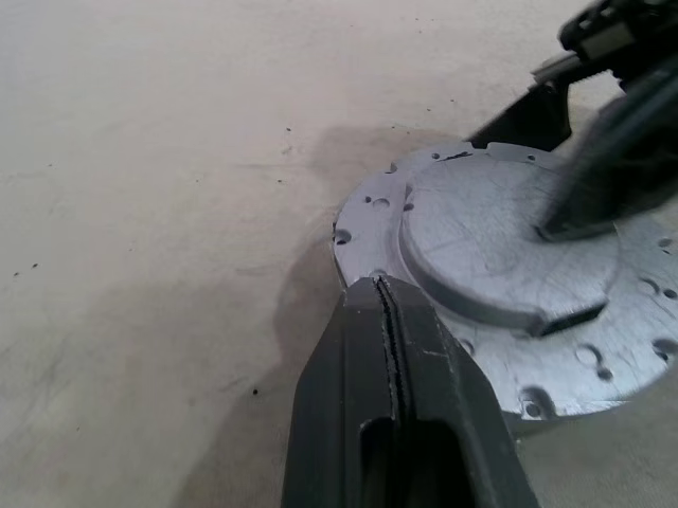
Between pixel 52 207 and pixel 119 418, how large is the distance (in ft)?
0.33

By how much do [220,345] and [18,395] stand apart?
0.189 ft

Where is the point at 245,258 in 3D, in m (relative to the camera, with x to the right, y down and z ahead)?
(-0.033, 0.001, 0.149)

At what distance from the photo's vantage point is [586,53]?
150 mm

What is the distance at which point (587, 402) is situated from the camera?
8.9cm

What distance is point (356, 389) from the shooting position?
0.202ft

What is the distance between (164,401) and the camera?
0.11 m

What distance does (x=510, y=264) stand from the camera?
10.4 centimetres

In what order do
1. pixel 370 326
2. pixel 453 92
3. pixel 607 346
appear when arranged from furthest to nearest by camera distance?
1. pixel 453 92
2. pixel 607 346
3. pixel 370 326

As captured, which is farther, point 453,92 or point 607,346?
point 453,92

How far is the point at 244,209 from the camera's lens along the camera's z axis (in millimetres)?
166

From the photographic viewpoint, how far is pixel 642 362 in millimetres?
92

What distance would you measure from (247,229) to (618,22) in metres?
0.15

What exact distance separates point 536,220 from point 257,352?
0.09 metres

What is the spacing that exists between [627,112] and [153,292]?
0.14 m

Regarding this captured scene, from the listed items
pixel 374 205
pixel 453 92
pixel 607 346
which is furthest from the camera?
pixel 453 92

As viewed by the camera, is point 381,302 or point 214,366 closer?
point 381,302

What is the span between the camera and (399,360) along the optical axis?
0.07 metres

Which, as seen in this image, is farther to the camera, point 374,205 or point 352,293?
point 374,205

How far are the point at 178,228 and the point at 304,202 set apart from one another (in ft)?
0.16

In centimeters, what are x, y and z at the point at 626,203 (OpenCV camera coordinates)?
(7.3, -1.3, 10.5)

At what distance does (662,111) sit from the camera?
9.6 cm

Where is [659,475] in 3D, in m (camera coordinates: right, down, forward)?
(0.081, 0.055, 0.104)
